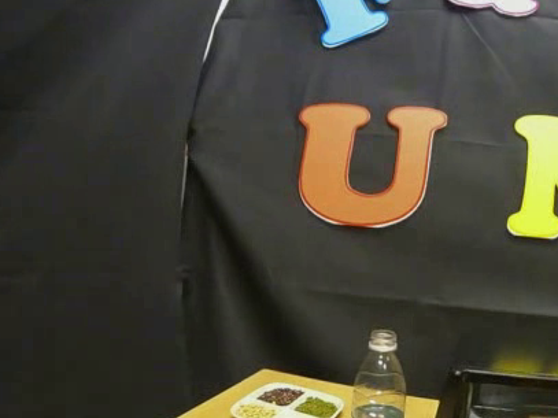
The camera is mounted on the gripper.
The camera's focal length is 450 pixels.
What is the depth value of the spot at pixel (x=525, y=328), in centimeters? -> 68.9 centimeters
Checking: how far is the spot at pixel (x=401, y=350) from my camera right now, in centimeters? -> 77.9 centimeters
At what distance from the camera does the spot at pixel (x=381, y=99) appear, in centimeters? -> 88.4 centimeters
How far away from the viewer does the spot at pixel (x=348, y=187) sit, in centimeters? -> 87.6 centimeters
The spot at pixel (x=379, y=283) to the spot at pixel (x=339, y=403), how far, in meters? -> 0.291 meters
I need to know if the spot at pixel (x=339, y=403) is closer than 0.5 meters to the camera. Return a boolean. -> false
